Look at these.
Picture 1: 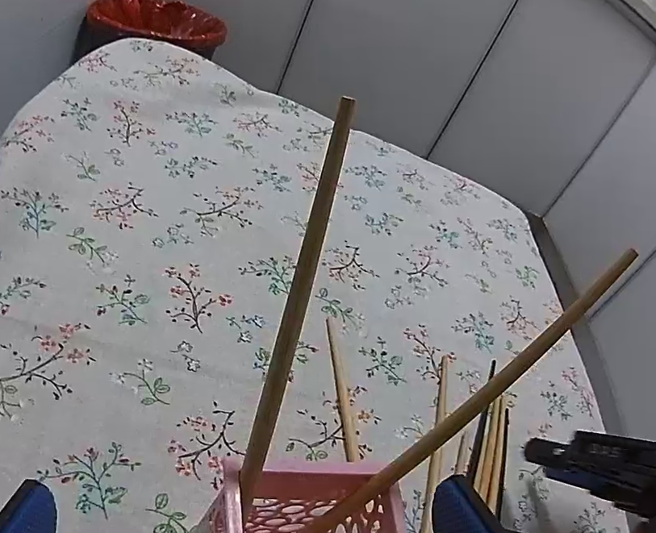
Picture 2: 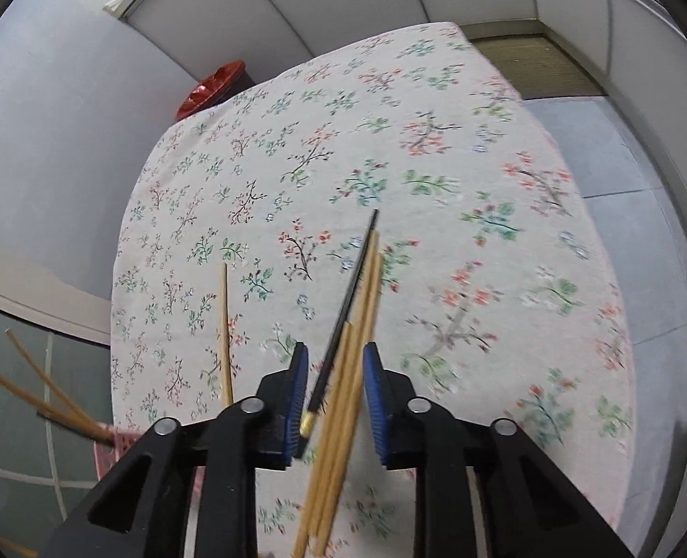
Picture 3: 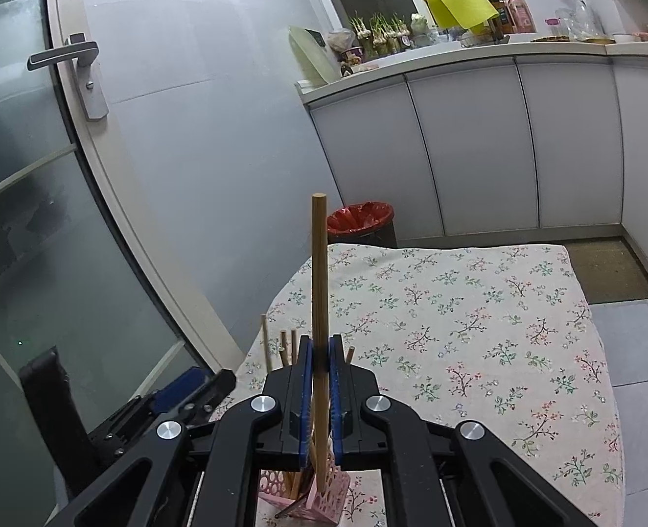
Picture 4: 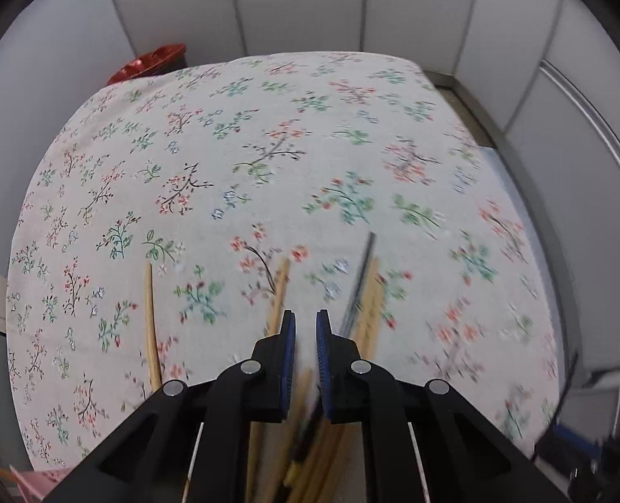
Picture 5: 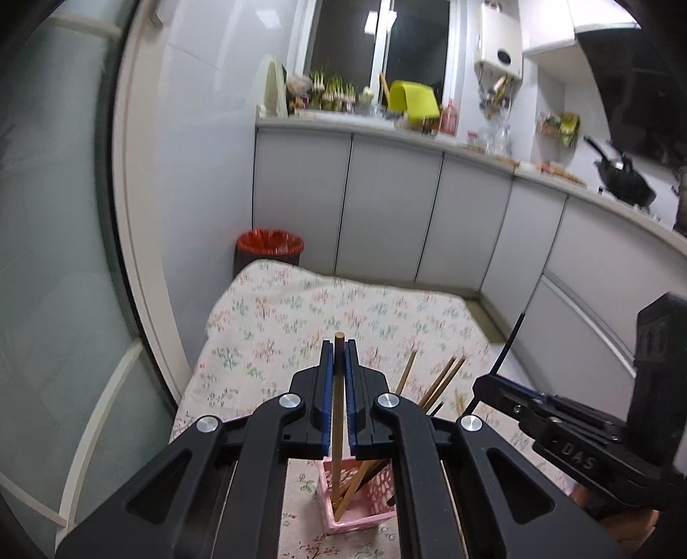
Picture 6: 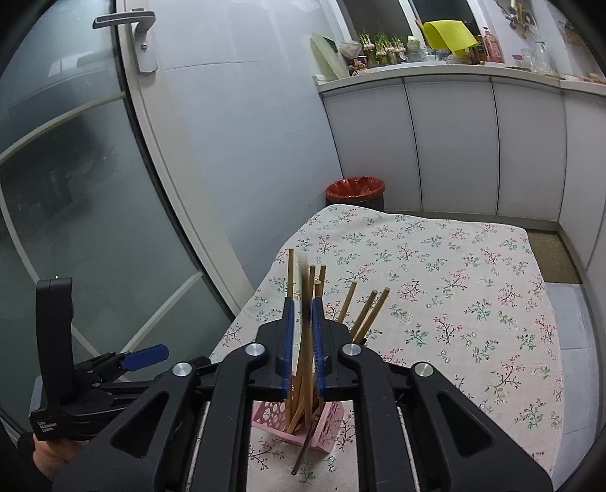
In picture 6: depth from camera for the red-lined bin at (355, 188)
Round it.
104 cm
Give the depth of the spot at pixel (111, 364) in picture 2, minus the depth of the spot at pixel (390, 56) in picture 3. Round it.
-94 cm
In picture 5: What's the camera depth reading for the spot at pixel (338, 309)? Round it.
60 cm
